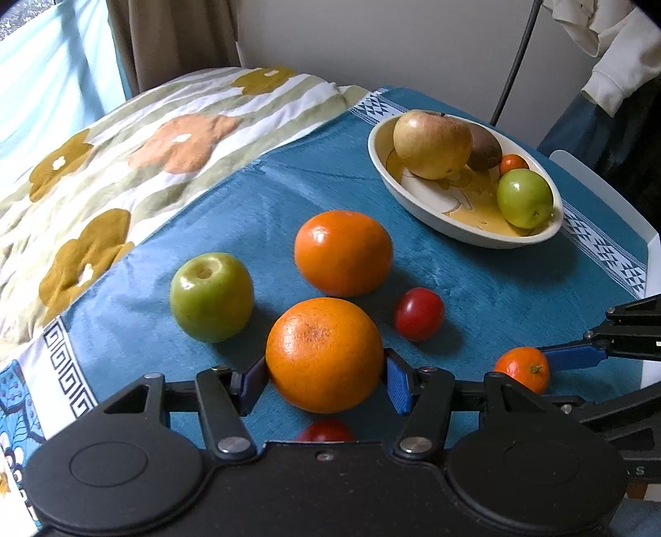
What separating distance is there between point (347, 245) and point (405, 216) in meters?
0.096

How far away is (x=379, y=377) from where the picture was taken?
13.6 cm

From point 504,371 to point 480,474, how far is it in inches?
5.31

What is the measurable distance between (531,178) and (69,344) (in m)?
0.401

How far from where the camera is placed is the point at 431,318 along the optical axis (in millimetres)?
175

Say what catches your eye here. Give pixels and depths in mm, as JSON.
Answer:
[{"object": "large orange", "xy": [324, 355], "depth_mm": 124}]

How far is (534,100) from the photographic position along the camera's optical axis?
1.919 ft

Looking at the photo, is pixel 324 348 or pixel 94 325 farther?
pixel 94 325

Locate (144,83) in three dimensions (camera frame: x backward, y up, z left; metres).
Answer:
(-0.910, 0.845, 0.753)

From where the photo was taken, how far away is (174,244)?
0.229m

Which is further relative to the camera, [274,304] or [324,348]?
[274,304]

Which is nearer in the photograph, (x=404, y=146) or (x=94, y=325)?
(x=94, y=325)

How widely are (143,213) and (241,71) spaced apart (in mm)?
763

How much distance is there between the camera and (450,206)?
0.251 meters

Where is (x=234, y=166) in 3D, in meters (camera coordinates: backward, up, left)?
(-0.598, 0.254, 0.192)

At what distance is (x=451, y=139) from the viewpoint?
0.726 ft

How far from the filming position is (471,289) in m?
0.206

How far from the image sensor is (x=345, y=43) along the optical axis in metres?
0.803
